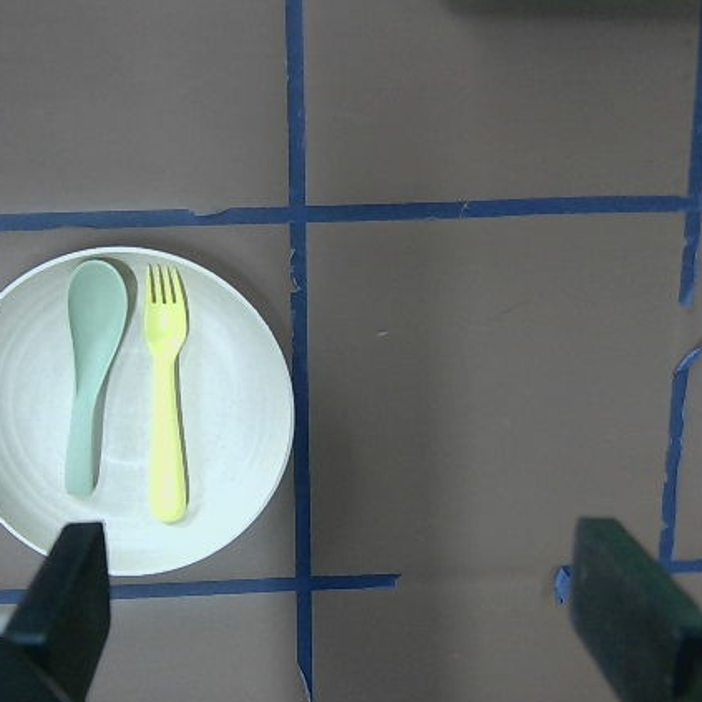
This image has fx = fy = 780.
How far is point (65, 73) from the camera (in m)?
0.437
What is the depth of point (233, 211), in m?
0.457
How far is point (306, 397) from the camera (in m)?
0.482
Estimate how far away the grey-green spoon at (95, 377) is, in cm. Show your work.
Physical size ≈ 14.1 cm
Endpoints: (94, 487), (98, 261)
Size in the image = √((98 - 94)² + (487 - 261)²) = 226 px
Depth = focal length · physical size / size in the image = 780 · 14.1 / 226 = 48.7 cm
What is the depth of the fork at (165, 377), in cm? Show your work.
Physical size ≈ 15.6 cm
Endpoints: (165, 268), (165, 521)
Size in the image = 521 - 268 = 253 px
Depth = focal length · physical size / size in the image = 780 · 15.6 / 253 = 48.1 cm
